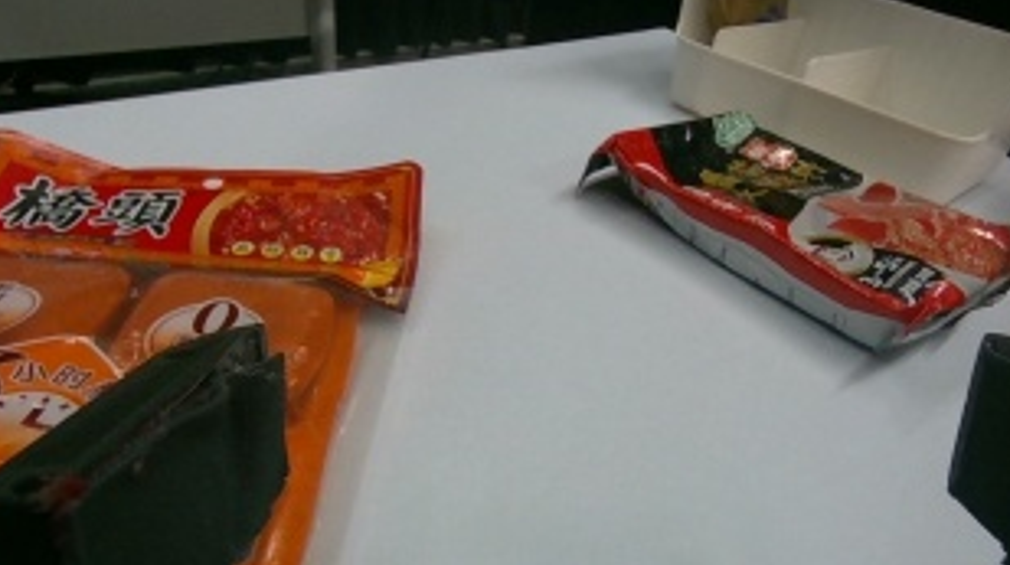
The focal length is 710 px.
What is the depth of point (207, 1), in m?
1.582
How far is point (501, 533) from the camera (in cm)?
20.2
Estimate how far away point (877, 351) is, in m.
0.308
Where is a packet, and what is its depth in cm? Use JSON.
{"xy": [884, 259], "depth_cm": 30.5}
